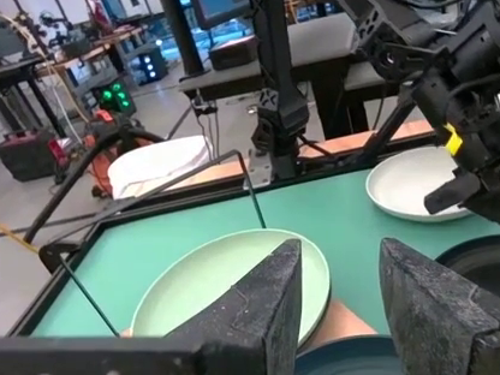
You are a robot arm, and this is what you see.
Across and up/down, how far is the dark teal plate seen at (350,370) from where the TCP is pointing, in cm? Answer in a sentence.
The sideways and vertical offset from the gripper's axis to the dark teal plate seen at (350,370) is 2.1 cm right and 17.5 cm down.

Does the TCP fall short of the dark teal plate seen at (350,370) after 9 cm along its heading? True or false?
true

